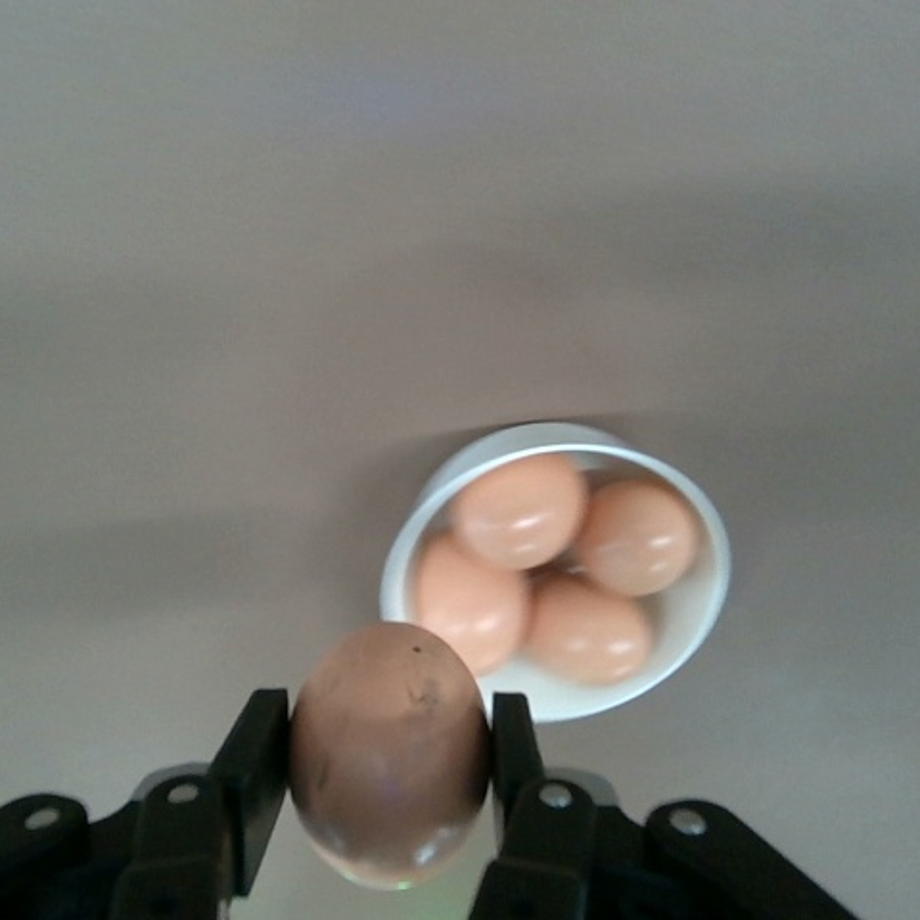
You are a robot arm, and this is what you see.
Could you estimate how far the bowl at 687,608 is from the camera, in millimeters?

277 millimeters

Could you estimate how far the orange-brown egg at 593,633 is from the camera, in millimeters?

270 millimeters

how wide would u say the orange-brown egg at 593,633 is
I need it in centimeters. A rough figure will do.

5 centimeters

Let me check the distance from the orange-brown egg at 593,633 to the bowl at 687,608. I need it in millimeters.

38 millimeters

